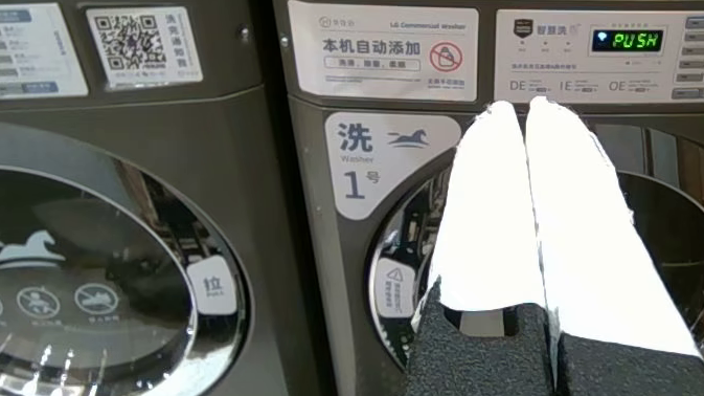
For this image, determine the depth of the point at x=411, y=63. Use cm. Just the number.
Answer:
68.9
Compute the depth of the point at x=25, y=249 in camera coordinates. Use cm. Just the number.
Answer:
94.3
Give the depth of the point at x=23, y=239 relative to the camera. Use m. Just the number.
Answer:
0.930
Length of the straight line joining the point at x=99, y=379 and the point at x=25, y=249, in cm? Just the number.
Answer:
24.9
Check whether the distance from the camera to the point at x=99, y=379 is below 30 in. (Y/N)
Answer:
N
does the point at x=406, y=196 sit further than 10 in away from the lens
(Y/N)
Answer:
Y
